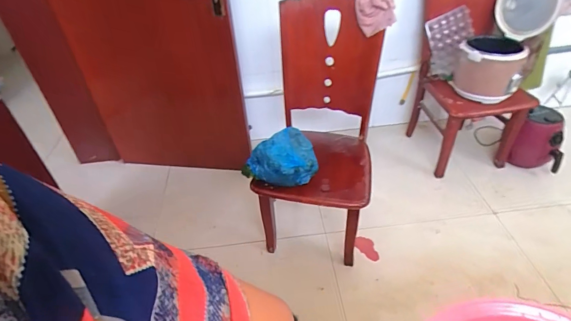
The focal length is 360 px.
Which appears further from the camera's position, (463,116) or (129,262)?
(463,116)

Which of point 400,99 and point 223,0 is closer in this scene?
point 223,0

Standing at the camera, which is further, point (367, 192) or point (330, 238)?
point (330, 238)

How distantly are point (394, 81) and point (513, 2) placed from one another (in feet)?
2.345

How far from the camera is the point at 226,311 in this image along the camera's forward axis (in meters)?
0.208

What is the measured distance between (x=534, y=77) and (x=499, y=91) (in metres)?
0.850

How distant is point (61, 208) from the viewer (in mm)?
160

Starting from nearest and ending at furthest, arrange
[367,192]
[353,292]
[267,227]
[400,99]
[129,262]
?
[129,262]
[367,192]
[353,292]
[267,227]
[400,99]

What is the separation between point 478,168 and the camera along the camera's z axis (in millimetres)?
2066

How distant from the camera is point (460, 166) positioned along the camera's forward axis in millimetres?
2075

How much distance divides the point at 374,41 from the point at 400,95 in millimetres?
1052

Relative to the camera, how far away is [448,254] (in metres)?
1.666

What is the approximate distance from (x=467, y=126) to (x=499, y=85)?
0.692 meters

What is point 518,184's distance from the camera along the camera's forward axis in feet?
6.354

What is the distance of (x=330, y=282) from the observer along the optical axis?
1521mm

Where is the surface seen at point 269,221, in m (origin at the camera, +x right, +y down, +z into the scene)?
(-0.076, 0.289, 1.686)

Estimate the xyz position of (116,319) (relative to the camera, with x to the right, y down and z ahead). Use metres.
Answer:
(-0.075, 0.070, 0.158)

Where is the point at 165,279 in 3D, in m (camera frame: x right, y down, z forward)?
(-0.062, 0.062, 0.187)

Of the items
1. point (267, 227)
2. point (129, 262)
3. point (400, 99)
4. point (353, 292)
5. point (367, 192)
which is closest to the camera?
point (129, 262)

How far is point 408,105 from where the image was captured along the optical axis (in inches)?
91.34

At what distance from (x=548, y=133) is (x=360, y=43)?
4.058ft

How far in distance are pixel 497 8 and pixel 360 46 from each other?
2.859ft

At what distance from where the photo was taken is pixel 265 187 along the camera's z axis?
134.5 cm
